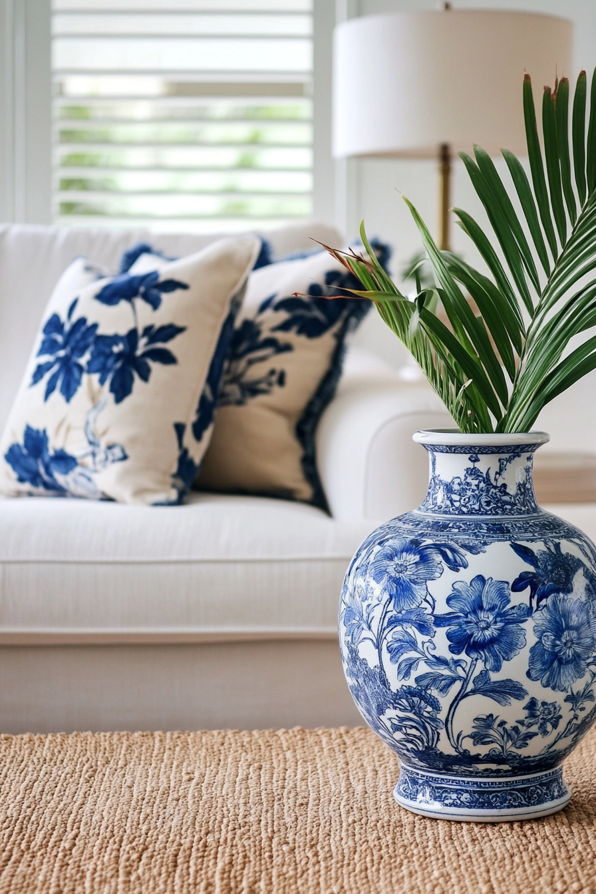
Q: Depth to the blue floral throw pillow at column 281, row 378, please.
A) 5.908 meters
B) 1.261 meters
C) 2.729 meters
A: C
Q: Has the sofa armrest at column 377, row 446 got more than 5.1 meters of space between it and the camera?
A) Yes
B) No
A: B
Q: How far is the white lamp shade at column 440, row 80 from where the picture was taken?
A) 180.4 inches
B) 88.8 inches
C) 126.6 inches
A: C
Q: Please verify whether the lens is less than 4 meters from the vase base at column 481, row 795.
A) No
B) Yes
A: B
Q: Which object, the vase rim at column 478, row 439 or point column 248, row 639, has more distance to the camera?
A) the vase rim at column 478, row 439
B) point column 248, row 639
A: B
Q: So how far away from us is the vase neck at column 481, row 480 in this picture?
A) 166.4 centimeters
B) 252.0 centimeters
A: A
